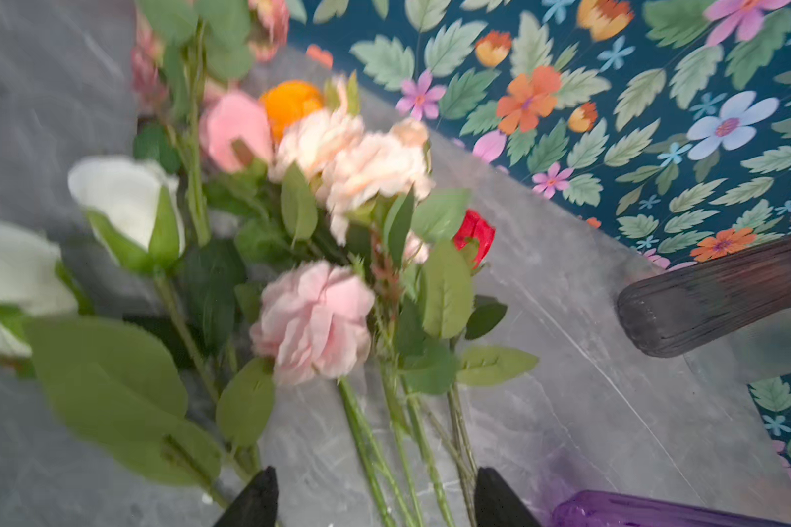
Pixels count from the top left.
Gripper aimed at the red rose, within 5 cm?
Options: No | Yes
No

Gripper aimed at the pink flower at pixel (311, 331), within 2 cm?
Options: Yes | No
No

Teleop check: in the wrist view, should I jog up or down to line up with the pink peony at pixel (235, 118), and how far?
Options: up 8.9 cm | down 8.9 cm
up 8.9 cm

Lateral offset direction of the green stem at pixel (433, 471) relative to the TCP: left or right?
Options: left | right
right

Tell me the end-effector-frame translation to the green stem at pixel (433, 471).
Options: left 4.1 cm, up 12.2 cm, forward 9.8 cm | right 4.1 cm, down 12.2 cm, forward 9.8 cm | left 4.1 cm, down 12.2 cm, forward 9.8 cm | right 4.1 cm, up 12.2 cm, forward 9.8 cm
right 4.1 cm, down 12.2 cm, forward 9.8 cm

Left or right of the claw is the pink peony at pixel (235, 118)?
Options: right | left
left

